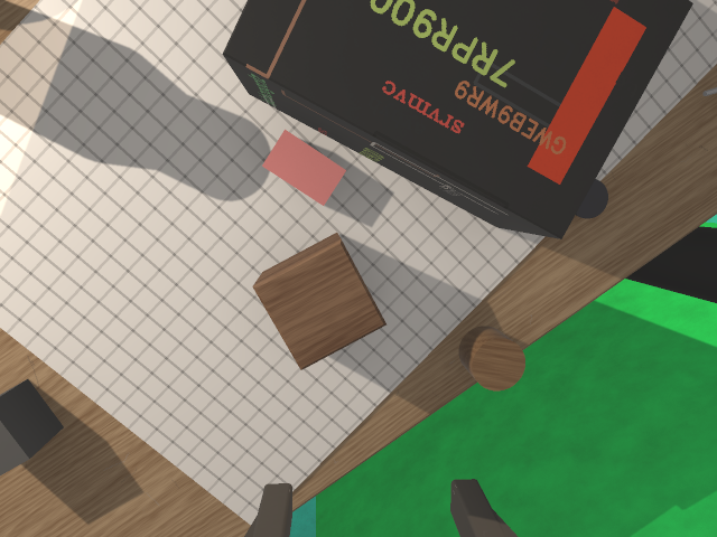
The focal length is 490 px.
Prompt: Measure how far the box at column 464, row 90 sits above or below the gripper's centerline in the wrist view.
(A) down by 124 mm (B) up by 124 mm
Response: B

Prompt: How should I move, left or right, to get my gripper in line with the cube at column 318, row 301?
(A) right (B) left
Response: B

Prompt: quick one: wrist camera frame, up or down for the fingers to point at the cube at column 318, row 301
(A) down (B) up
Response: B

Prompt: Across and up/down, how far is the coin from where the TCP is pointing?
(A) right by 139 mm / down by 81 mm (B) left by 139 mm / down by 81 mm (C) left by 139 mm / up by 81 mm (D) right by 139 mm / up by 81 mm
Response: D

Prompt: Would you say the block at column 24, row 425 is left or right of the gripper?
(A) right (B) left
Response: B

